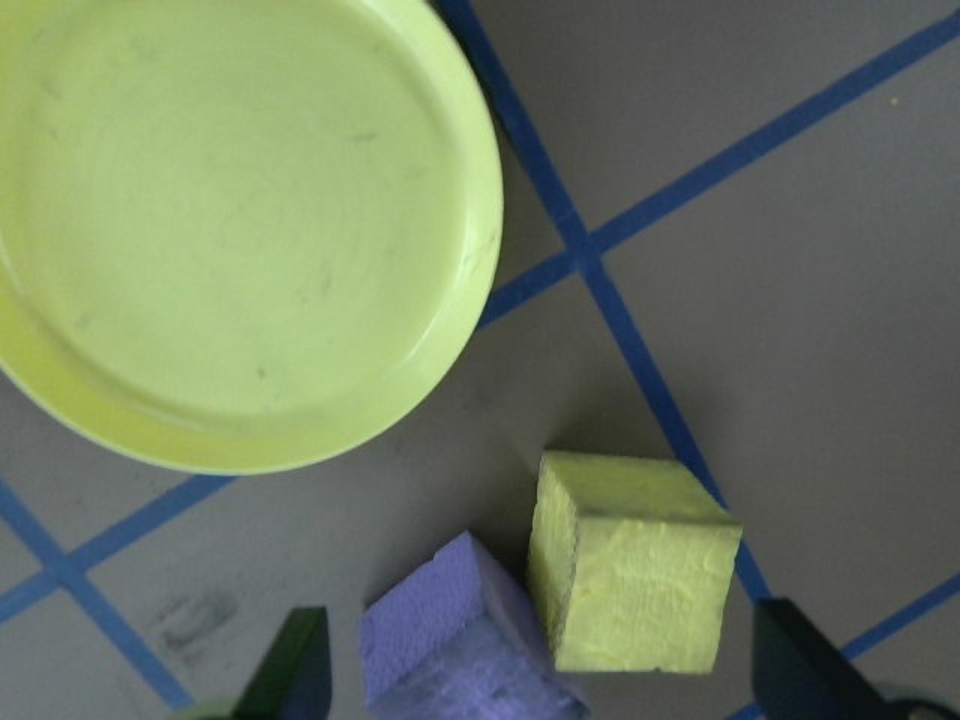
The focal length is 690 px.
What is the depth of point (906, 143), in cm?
27.9
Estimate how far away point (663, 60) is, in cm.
25.8
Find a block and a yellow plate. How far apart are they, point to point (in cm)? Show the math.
Block: at (635, 546), depth ≈ 23.6 cm
Yellow plate: at (251, 194), depth ≈ 24.6 cm
Difference across the image ≈ 18.2 cm
Depth difference = 24.6 - 23.6 = 1.0 cm
Total distance = √(difference across the image² + depth difference²) = √(18.2² + 1.0²) = 18.2 cm
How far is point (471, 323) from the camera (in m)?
0.252
